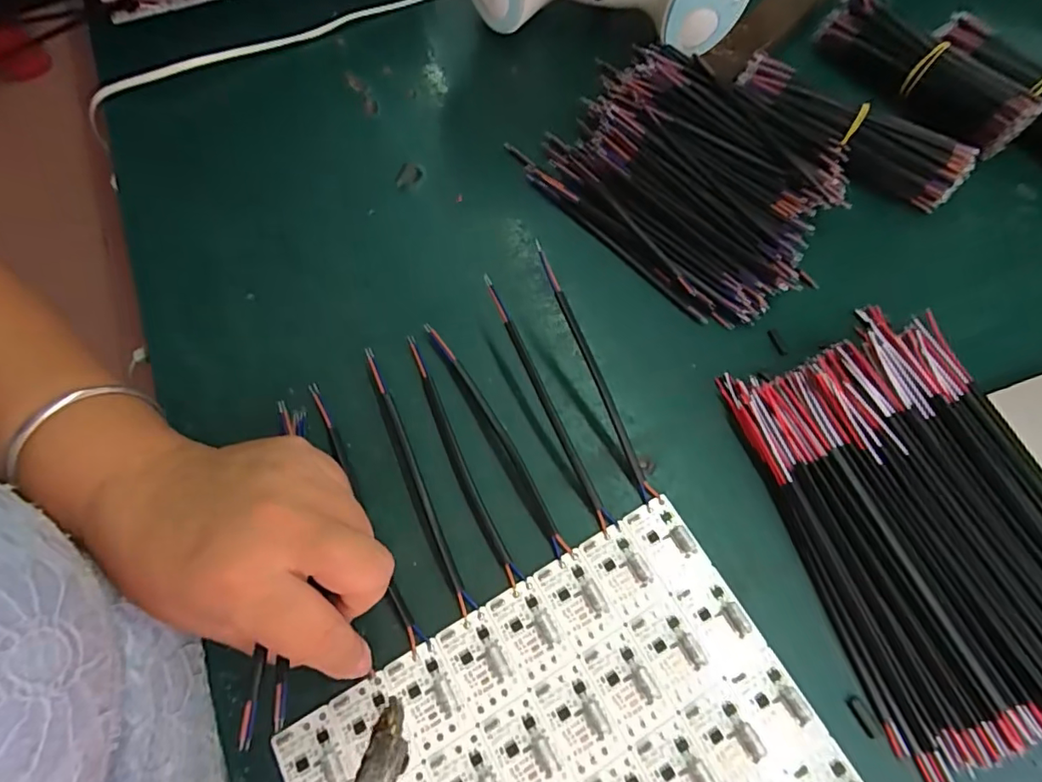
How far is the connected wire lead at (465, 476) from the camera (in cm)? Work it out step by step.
Opposite edges: (408, 340), (518, 582)
True size ≈ 13.5 cm
Apparent size = √((518 − 408)² + (582 − 340)²) = 266 px
Focal length ≈ 530 px
Depth = focal length × true size ÷ apparent size = 530 × 13.5 ÷ 266 = 26.9 cm
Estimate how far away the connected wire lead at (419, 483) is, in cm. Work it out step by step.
Opposite edges: (365, 359), (468, 613)
True size ≈ 13.5 cm
Apparent size = √((468 − 365)² + (613 − 359)²) = 274 px
Depth = focal length × true size ÷ apparent size = 530 × 13.5 ÷ 274 = 26.1 cm
